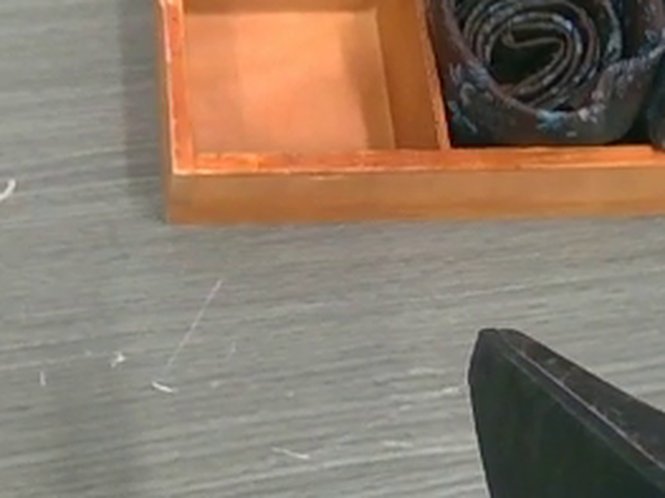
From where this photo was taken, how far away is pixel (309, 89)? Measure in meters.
About 0.377 m from the camera.
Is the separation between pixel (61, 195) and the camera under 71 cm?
Yes
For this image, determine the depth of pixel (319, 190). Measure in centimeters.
I'd say 33.3 cm.
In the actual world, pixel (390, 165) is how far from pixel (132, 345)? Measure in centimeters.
They're about 10.5 cm apart.
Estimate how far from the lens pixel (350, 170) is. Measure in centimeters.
Roughly 32.0 cm from the viewpoint.
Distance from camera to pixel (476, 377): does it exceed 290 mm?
No
